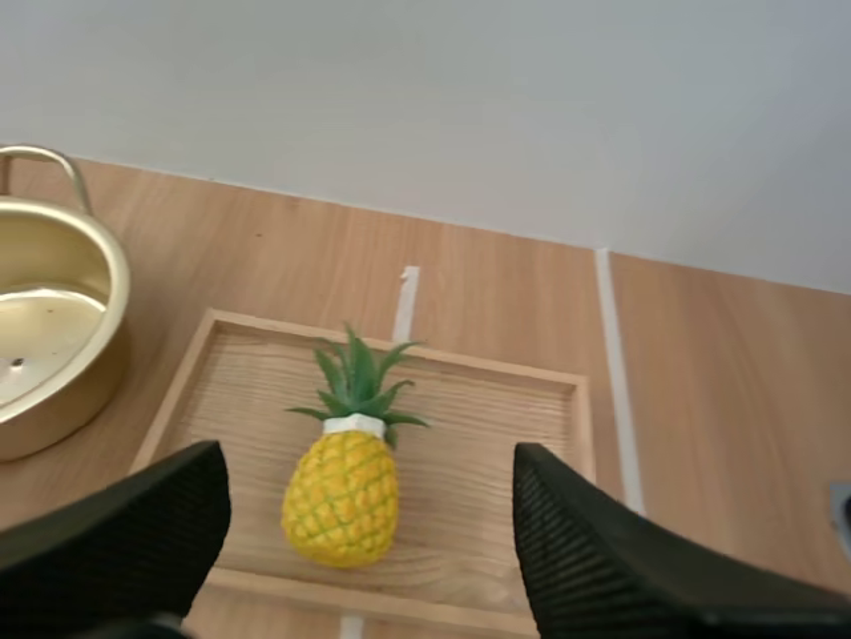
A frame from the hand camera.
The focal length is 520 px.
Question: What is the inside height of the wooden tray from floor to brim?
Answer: approximately 16 millimetres

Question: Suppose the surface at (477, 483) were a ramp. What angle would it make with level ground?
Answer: approximately 0°

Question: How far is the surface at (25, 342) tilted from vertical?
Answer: approximately 85°

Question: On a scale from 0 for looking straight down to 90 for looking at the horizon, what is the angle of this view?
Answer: approximately 37°

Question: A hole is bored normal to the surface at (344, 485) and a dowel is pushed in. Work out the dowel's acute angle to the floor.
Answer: approximately 90°

